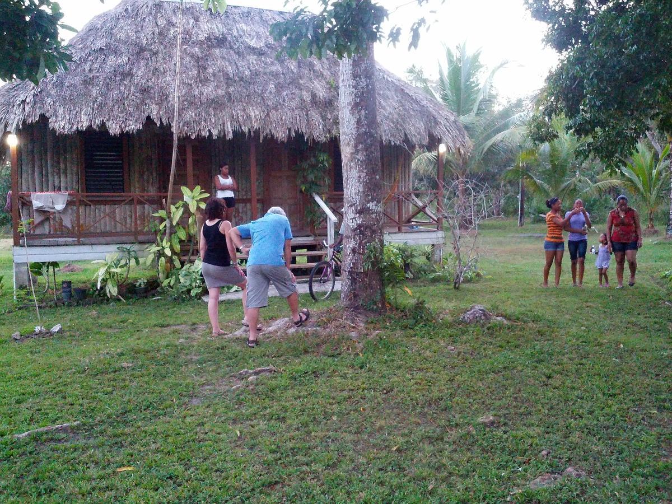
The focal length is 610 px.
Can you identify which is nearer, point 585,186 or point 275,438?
point 275,438

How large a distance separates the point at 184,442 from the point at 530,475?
218cm

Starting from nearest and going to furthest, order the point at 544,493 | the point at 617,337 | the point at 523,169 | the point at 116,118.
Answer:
1. the point at 544,493
2. the point at 617,337
3. the point at 116,118
4. the point at 523,169

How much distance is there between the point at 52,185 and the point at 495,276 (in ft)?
27.3

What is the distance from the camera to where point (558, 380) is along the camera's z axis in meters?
5.14

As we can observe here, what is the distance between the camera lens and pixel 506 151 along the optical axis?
2367cm

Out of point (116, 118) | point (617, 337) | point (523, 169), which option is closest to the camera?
point (617, 337)

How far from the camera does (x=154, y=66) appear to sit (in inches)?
428

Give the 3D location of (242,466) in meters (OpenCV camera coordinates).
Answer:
(-0.56, 1.29, 3.68)

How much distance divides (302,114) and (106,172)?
12.7ft

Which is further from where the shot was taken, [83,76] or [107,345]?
[83,76]

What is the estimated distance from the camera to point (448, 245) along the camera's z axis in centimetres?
1559

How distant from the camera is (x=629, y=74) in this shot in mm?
7328

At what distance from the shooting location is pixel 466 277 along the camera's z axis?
36.1 feet

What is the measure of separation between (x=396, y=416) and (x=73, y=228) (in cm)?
771

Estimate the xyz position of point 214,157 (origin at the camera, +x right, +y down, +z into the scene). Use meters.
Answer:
(-2.40, -1.87, 12.12)

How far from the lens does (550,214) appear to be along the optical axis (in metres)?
9.70

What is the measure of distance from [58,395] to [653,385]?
15.9ft

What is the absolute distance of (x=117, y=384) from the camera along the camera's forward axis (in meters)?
5.23

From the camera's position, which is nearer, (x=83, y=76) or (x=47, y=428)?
(x=47, y=428)

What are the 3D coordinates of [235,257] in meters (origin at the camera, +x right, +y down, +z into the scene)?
(-1.10, 0.06, 6.68)

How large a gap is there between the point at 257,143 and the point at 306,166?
42.9 inches

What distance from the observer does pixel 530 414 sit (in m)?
4.47
